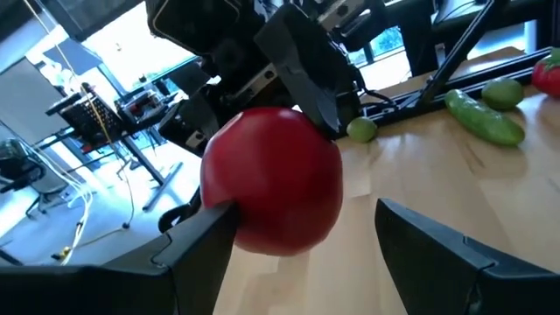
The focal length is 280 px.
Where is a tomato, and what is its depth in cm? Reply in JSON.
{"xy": [271, 169], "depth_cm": 10.8}
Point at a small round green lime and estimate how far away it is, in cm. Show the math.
Position in the image: (360, 129)
Endpoints: (352, 120), (371, 139)
Apparent size = √((371 - 352)² + (139 - 120)²) = 27 px
True size ≈ 5.4 cm
Distance = focal length × true size / apparent size = 280 × 5.4 / 27 = 56.0 cm
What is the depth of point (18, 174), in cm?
410.7
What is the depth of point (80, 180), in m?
4.402
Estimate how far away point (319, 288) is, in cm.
35.9
